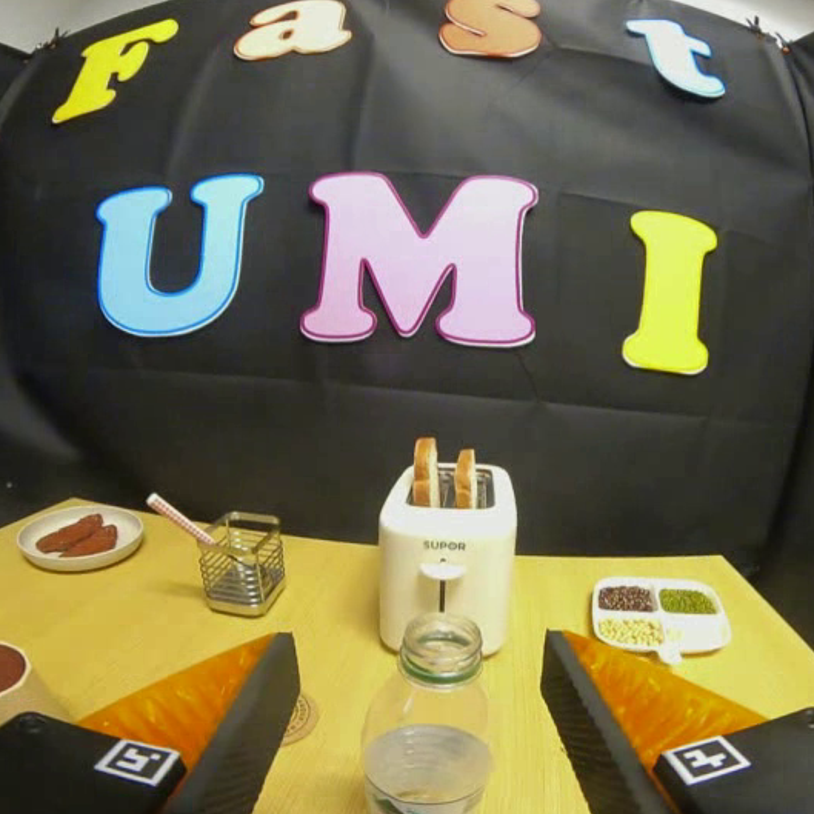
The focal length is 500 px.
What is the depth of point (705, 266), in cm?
68.6
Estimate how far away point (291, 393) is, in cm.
74.2
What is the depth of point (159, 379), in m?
0.76
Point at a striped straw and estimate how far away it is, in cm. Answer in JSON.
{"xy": [157, 502], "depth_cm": 42.8}
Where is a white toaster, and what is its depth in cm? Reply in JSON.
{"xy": [445, 543], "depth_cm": 40.3}
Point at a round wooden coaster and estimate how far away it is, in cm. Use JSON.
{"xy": [308, 720], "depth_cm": 33.0}
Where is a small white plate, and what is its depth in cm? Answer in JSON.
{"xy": [62, 517], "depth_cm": 63.7}
